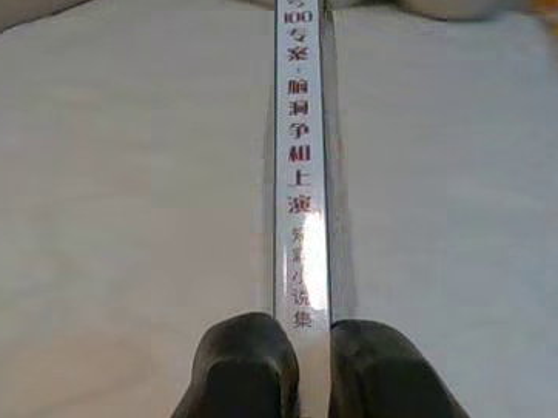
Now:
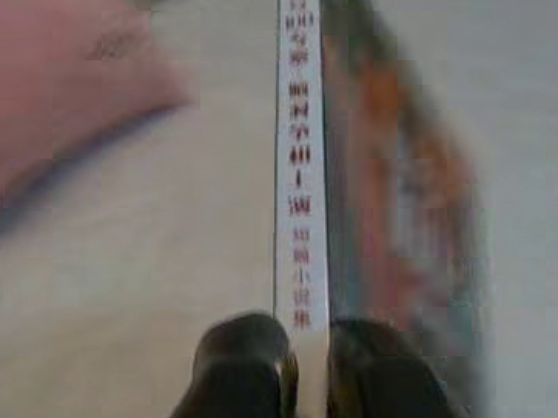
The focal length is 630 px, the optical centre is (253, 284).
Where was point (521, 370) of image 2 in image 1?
[54, 387]
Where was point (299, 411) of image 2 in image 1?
moved
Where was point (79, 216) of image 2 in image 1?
out of view
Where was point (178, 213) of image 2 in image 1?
out of view
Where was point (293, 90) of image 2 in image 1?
moved
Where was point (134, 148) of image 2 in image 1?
out of view
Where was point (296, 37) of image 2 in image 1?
moved
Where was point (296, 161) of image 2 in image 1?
moved
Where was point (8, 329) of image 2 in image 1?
out of view
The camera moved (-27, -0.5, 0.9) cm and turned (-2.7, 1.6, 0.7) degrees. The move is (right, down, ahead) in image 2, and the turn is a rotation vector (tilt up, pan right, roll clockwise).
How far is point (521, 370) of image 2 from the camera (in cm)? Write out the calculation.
In image 1: (54, 387)
Lens distortion: small
With the camera's turn undone = (54, 387) rotated by (2.7, -1.6, -0.7) degrees = (37, 360)
Disparity in x = 37 - 521 = -484 px
Pixels from centre = 37 - 253 = -216 px
Depth = (focal length × move right - pixels from centre × move ahead) / disparity = (630 × (-27) - (-216) × 0.9) / (-484) = (-17010 - (-194.4)) / (-484) = -16815.6 / (-484) = 34.7 cm
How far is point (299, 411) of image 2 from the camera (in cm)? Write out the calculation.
In image 1: it moved, so can't triangulate
Estimated depth ≈ 9.7 cm
